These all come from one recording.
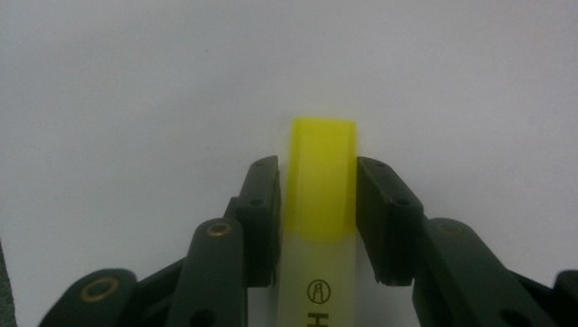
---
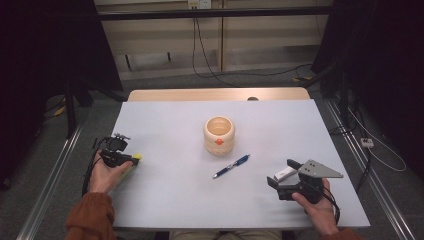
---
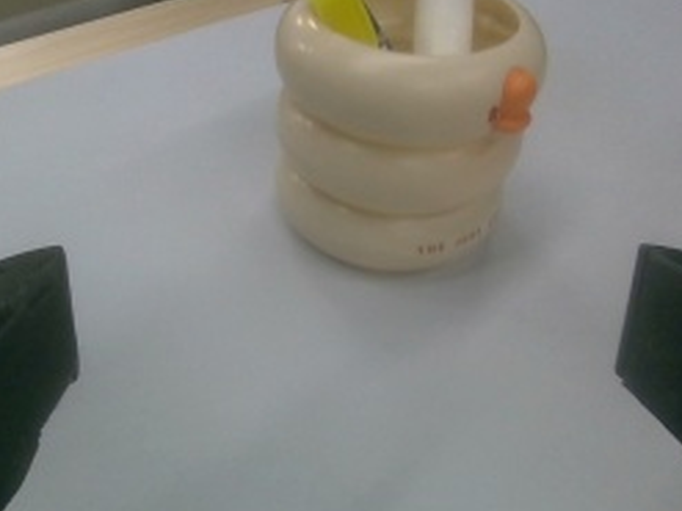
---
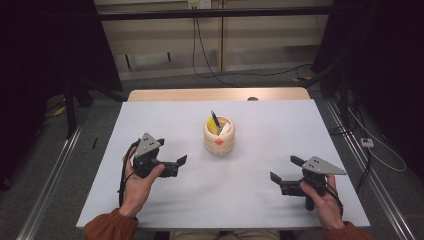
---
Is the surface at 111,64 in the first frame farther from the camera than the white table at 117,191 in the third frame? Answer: no
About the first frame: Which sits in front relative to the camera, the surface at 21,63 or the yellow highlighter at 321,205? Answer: the yellow highlighter at 321,205
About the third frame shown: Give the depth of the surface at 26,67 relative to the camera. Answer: 15.8 inches
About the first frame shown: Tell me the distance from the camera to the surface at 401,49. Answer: 4.9 inches
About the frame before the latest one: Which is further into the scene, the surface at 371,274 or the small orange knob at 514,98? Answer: the surface at 371,274
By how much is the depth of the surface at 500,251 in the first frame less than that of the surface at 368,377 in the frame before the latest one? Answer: 4.6 inches
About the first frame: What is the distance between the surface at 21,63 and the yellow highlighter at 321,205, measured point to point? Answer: 5.3 inches
